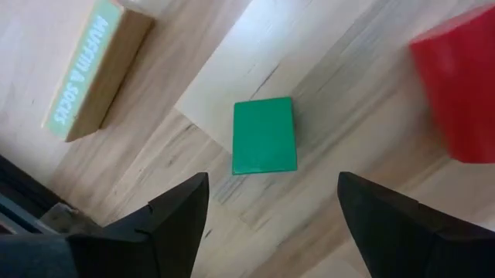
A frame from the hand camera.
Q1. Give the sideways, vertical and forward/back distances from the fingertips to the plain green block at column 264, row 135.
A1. Left 0.003 m; up 0.016 m; forward 0.020 m

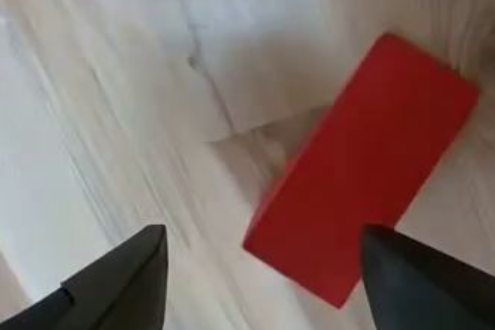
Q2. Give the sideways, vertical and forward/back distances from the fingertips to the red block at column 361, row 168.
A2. Right 0.025 m; up 0.014 m; forward 0.014 m

